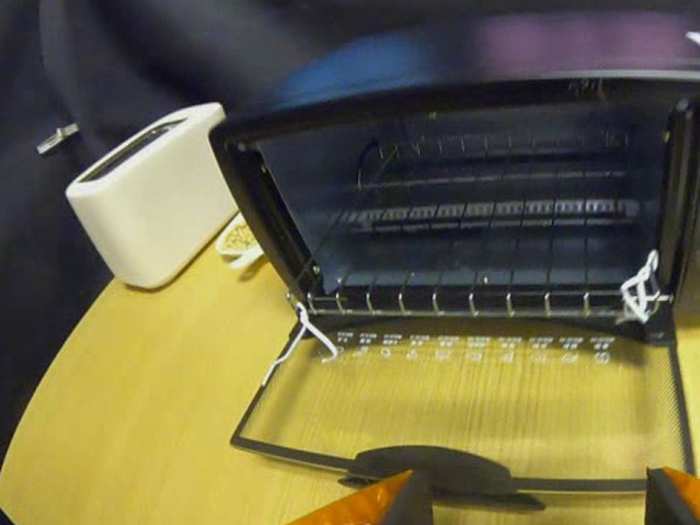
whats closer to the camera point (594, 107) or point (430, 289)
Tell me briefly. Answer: Looks like point (594, 107).
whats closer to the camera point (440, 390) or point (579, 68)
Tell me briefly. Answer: Looks like point (579, 68).
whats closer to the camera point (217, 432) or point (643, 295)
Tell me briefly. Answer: Looks like point (643, 295).
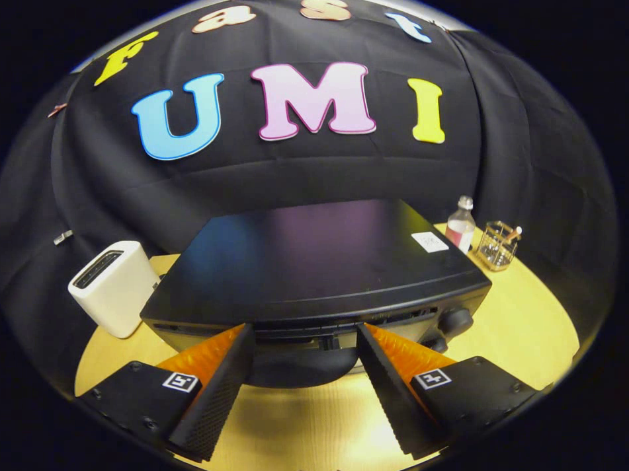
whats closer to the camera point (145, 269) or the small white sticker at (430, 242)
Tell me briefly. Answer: Looks like the small white sticker at (430, 242).
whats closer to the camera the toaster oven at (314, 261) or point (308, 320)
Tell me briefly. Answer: Looks like point (308, 320).
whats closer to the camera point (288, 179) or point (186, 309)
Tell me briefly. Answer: Looks like point (186, 309).
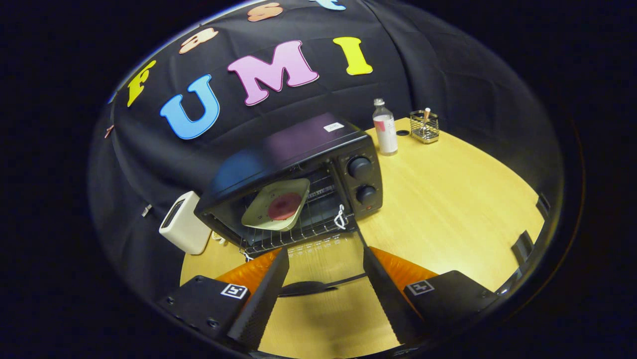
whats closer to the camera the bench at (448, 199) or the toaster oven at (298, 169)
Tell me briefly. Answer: Looks like the toaster oven.
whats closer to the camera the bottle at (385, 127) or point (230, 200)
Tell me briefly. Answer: Looks like point (230, 200).
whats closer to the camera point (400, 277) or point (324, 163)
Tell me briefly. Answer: Looks like point (400, 277).
